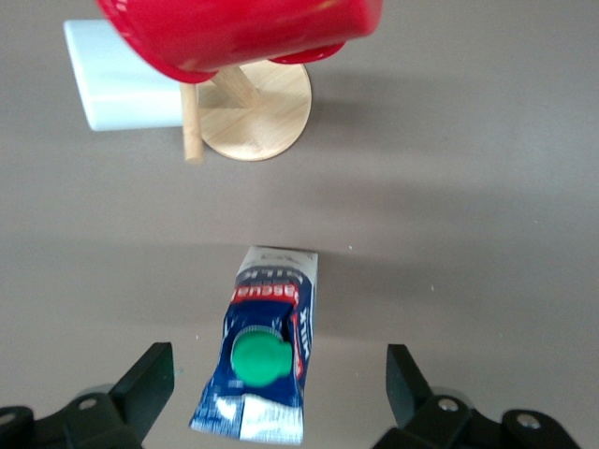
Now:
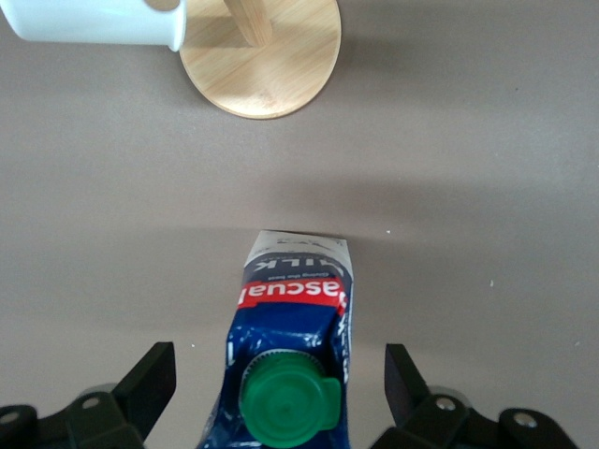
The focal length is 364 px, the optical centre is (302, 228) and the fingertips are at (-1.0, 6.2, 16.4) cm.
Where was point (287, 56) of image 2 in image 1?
[271, 115]
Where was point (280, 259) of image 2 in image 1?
[260, 271]
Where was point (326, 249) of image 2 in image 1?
[295, 262]
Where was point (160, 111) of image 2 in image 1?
[173, 154]
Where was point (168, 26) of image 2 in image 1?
[179, 115]
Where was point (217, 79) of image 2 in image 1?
[217, 131]
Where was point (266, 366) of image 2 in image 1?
[247, 335]
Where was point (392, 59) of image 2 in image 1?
[351, 116]
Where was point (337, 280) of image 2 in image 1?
[294, 285]
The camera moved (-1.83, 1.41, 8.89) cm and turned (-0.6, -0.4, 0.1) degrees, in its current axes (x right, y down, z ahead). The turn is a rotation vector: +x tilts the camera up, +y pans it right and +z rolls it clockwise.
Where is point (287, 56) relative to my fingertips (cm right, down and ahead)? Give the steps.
Same point in image 1: (271, 115)
Lens distortion: small
Without the rotation = (271, 115) rotated by (0.6, 0.4, -0.1) degrees = (273, 111)
Disparity in y = 111 - 56 = 55 px
Pixels from centre = 111 - 228 = -117 px
Depth = (focal length * move down - pixels from centre * move ahead) / disparity = (364 * 1.41 - (-117) * 8.89) / 55 = (513.24 - (-1040.13)) / 55 = 1553.37 / 55 = 28.2 cm
Right of the camera = (x - centre x) * depth / focal length = (287 - 302) * 28.2 / 364 = -1.2 cm
Down from the camera = (y - centre y) * depth / focal length = (56 - 228) * 28.2 / 364 = -13.3 cm
From the fingertips = (right, down, depth) - fingertips = (-1.2, -13.3, 28.2) - (-1.0, 6.2, 16.4) = (-0.2, -19.5, 11.8) cm
Between the fingers? no
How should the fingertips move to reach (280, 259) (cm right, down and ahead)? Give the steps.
Same point in image 1: (260, 271)
Lens distortion: small
Without the rotation = (260, 271) rotated by (0.6, 0.4, -0.1) degrees = (263, 267)
Disparity in x = 263 - 280 = -17 px
Pixels from centre = 263 - 302 = -39 px
Depth = (focal length * move right - pixels from centre * move ahead) / disparity = (364 * (-1.83) - (-39) * 8.89) / (-17) = (-666.12 - (-346.71)) / (-17) = -319.41 / (-17) = 18.8 cm
Right of the camera = (x - centre x) * depth / focal length = (280 - 302) * 18.8 / 364 = -1.1 cm
Down from the camera = (y - centre y) * depth / focal length = (259 - 228) * 18.8 / 364 = 1.6 cm
From the fingertips = (right, down, depth) - fingertips = (-1.1, 1.6, 18.8) - (-1.0, 6.2, 16.4) = (-0.1, -4.6, 2.4) cm
Between the fingers? no
